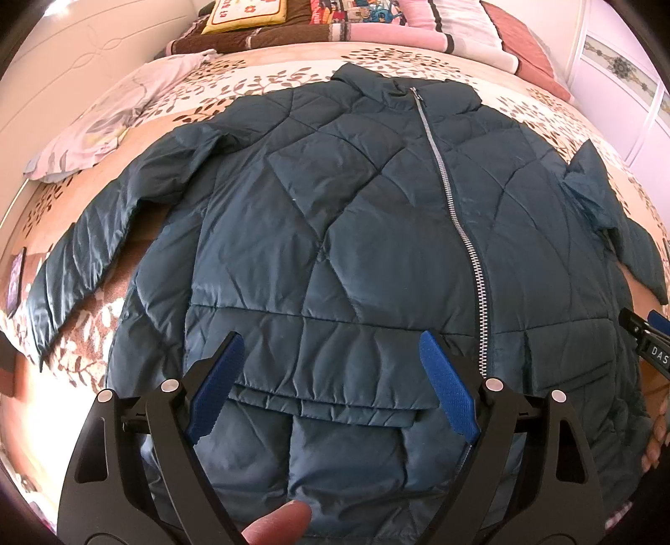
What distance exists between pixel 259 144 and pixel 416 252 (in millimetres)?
188

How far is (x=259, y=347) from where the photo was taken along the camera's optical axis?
0.141 meters

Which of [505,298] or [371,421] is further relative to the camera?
[505,298]

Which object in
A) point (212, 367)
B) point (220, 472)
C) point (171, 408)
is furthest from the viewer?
point (220, 472)

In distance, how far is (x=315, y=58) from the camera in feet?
1.660

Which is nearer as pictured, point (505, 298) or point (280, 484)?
point (280, 484)

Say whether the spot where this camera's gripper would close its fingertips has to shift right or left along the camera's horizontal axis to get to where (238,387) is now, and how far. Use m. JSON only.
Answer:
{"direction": "left", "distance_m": 0.054}

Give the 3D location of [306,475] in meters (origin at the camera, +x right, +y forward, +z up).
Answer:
(-0.014, 0.114, -0.123)

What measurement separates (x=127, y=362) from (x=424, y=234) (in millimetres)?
234

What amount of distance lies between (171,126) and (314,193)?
36.9cm

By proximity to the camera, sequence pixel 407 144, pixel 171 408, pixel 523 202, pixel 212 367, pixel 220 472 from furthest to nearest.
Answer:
pixel 407 144 → pixel 523 202 → pixel 220 472 → pixel 212 367 → pixel 171 408

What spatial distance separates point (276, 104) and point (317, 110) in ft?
0.188

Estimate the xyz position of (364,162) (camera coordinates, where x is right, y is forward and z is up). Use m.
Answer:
(0.033, 0.230, 0.102)

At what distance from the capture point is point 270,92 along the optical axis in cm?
30.2

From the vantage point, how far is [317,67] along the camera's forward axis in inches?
17.81

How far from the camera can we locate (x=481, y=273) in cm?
16.5

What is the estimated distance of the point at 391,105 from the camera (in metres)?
0.294

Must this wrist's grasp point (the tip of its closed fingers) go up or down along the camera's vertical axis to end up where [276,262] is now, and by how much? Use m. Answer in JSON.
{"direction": "up", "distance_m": 0.039}

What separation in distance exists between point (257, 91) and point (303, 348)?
0.461 meters

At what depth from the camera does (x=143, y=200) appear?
0.168m

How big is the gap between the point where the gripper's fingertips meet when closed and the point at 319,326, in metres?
0.019

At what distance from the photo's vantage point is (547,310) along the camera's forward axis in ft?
0.480

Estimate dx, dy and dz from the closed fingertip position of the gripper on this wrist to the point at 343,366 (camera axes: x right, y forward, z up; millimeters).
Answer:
(7, 7, -21)

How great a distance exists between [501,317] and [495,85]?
2.376 ft

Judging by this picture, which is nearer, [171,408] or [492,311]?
[171,408]

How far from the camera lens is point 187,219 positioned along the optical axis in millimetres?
188

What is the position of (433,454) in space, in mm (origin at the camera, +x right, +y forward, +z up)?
(63, 116, -114)
